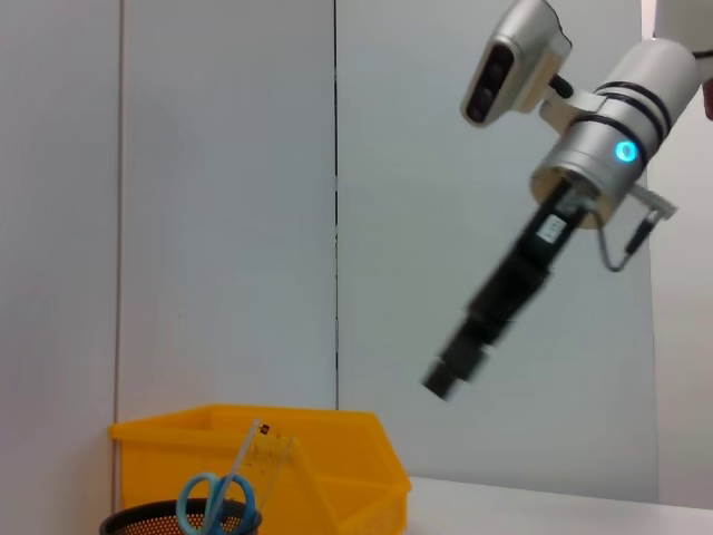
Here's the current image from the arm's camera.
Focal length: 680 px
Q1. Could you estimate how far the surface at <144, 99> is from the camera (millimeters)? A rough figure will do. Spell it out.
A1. six hundred eighteen millimetres

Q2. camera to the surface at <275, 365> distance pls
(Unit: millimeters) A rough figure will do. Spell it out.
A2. eight hundred four millimetres

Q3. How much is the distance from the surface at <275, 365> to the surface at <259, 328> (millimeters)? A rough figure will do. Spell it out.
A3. fifty-seven millimetres

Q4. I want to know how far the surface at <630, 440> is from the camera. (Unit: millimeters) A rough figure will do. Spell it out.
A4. seven hundred ninety-two millimetres

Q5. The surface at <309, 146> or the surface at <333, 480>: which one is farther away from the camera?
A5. the surface at <309, 146>

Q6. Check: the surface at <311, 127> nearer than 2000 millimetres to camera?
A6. yes

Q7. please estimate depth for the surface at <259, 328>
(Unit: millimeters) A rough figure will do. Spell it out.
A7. seven hundred seventy-four millimetres

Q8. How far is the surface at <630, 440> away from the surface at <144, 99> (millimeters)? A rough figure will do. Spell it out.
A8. six hundred forty-three millimetres

